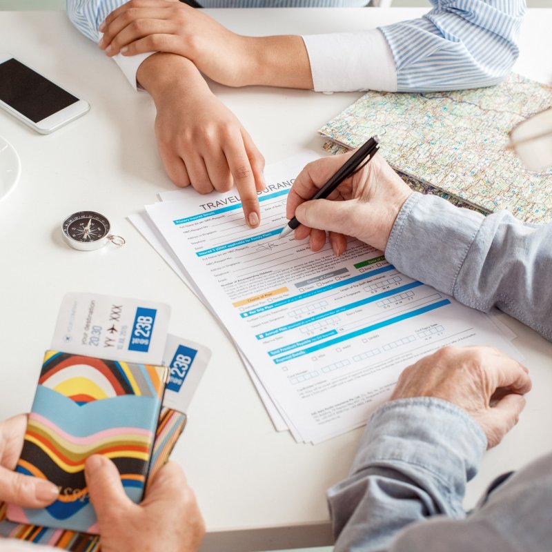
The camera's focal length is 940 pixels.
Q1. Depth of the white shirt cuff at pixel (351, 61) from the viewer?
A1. ~0.961 meters.

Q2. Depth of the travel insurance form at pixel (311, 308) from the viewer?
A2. ~0.781 meters.

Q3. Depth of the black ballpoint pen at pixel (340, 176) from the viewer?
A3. ~0.821 meters.

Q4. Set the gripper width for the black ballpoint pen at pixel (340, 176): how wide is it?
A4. ~0.009 meters.

